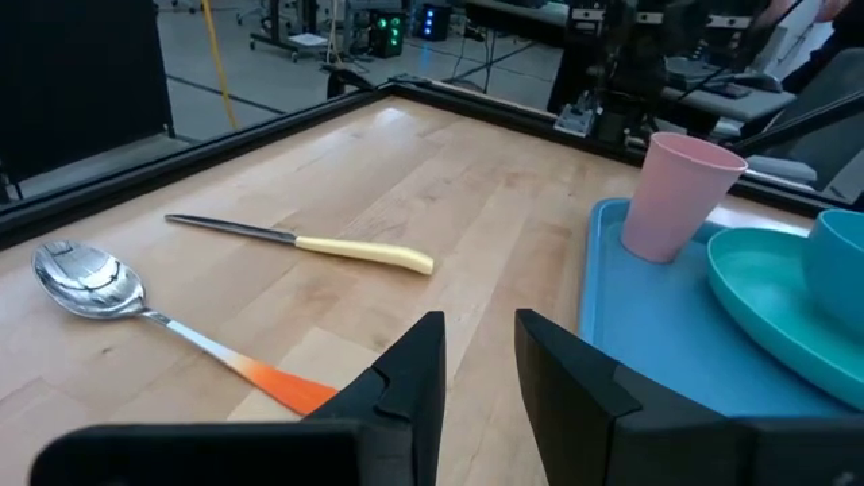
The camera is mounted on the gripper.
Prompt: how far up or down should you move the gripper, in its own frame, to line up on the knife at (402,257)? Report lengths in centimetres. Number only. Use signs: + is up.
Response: -6.8

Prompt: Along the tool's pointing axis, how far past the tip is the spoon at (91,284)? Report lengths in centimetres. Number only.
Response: 13.0

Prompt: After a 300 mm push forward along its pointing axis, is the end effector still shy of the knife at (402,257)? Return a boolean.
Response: false

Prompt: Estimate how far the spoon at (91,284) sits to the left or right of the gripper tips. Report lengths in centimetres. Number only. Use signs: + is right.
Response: -21.0

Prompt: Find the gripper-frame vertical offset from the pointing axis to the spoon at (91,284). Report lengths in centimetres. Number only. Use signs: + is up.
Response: -5.0

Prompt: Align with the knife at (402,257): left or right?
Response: left

